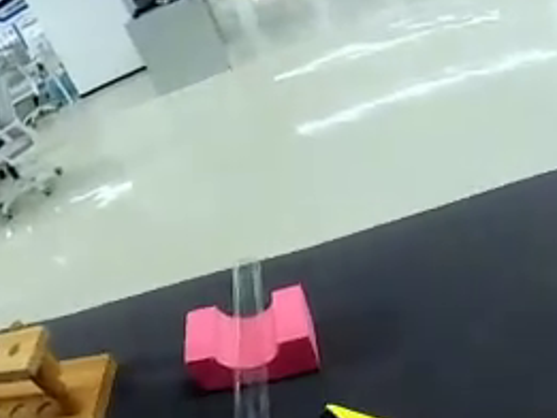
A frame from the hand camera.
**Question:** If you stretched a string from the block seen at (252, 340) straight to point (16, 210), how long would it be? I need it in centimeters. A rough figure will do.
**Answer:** Around 321cm.

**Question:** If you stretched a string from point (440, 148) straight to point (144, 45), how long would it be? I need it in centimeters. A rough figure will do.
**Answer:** Around 265cm.

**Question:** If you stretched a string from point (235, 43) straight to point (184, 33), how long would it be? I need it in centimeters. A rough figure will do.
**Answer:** Around 85cm.

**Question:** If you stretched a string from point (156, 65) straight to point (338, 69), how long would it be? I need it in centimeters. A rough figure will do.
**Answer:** Around 156cm.

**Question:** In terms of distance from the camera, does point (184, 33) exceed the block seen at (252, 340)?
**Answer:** Yes.

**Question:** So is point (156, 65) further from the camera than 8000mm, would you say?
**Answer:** No.

